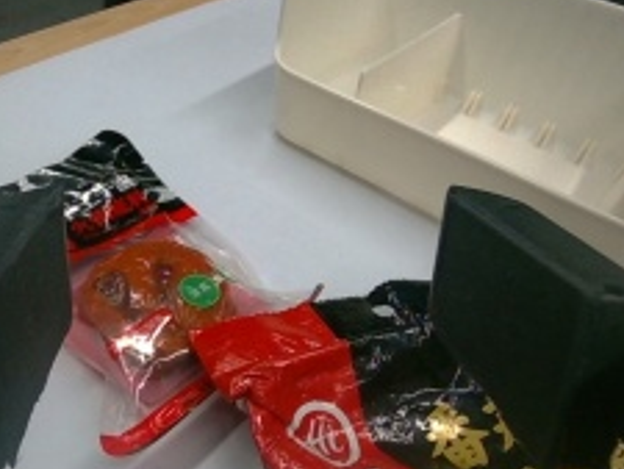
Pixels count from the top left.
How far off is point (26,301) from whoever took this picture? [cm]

8.1 cm

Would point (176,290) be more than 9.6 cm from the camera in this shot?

yes

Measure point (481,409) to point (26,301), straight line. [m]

0.191 m

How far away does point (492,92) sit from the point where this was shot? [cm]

41.8 cm

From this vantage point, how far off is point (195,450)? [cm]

21.3 cm

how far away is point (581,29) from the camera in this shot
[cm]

37.7 cm

